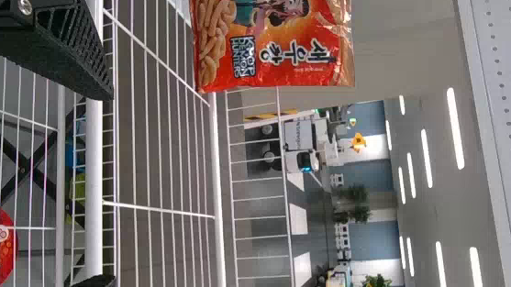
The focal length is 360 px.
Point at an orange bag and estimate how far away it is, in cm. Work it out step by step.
Location: (275, 27)
Endpoints: (194, 30), (349, 24)
Apparent span = sqrt((349 - 194)^2 + (30 - 24)^2) = 155 px
True span: about 20.3 cm
Depth = focal length * true span / apparent span = 360 * 20.3 / 155 = 47.1 cm
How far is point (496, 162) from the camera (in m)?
0.422
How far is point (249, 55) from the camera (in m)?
0.470
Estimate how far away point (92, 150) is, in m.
0.273
